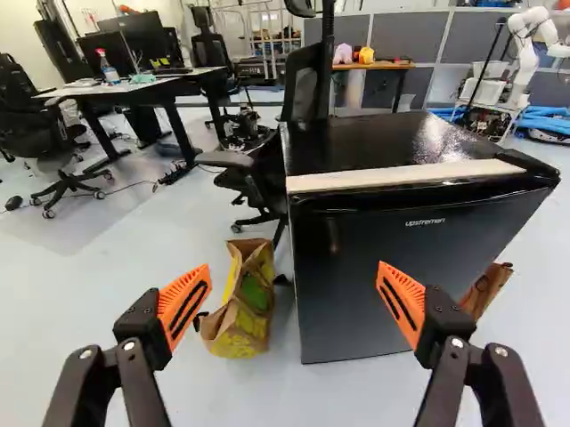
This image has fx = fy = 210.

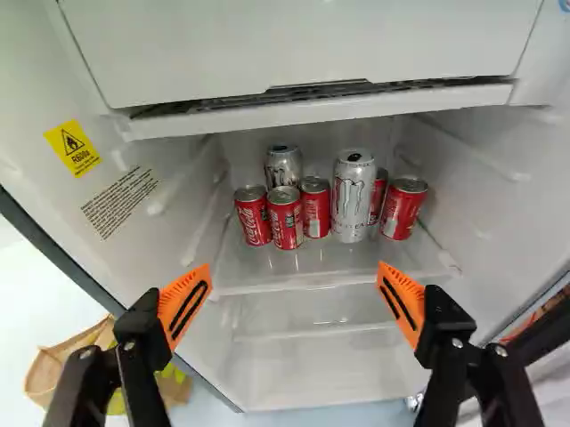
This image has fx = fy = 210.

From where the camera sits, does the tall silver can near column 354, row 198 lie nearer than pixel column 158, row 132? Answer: No
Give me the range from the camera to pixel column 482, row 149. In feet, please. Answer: 0.9
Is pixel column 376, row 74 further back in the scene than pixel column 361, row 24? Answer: Yes
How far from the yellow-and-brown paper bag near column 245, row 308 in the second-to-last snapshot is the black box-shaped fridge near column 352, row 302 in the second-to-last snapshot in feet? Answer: 1.5
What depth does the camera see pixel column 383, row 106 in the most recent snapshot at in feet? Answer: 0.6
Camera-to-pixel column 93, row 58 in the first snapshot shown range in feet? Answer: 5.1
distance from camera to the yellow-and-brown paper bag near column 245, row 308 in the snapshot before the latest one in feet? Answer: 2.7
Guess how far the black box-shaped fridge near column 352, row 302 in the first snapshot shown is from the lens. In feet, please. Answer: 1.7
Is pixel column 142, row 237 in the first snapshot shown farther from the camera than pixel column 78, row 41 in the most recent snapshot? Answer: Yes
